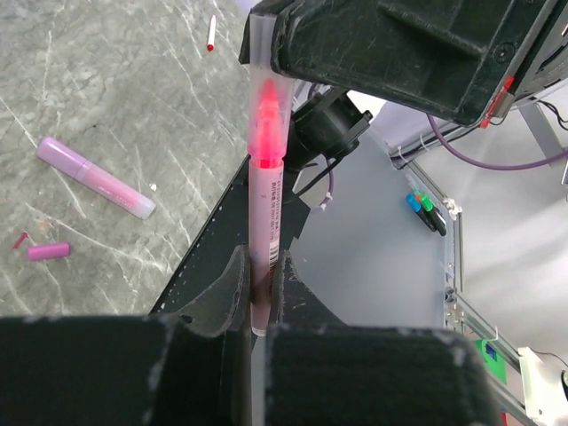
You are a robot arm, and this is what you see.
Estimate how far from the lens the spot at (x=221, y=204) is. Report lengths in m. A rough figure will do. 0.45 m.
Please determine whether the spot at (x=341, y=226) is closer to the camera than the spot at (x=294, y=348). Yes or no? No.
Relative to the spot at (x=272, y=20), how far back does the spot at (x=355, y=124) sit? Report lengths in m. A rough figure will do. 0.36 m.
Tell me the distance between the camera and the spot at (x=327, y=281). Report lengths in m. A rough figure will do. 0.51 m.
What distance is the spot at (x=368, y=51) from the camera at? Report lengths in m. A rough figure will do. 0.10 m.
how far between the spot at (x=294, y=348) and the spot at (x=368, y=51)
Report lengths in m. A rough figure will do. 0.10 m.
